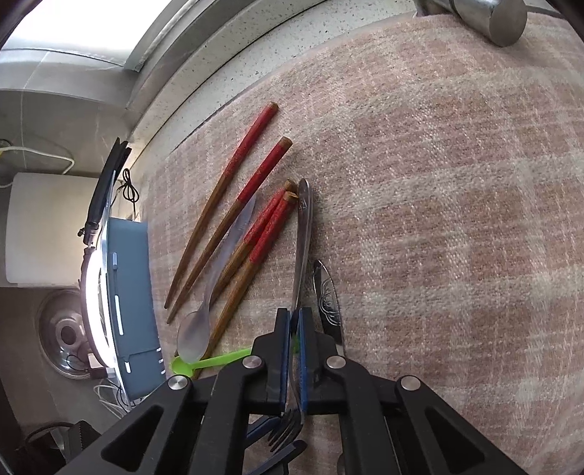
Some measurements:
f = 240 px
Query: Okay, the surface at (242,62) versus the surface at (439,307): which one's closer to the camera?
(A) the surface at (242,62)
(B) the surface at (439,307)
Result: B
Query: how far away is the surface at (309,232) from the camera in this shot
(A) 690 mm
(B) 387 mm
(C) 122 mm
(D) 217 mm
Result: C
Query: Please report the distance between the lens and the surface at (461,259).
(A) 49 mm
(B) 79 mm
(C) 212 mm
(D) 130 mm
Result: B
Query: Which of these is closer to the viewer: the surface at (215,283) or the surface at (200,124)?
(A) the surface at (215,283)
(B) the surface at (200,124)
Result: A
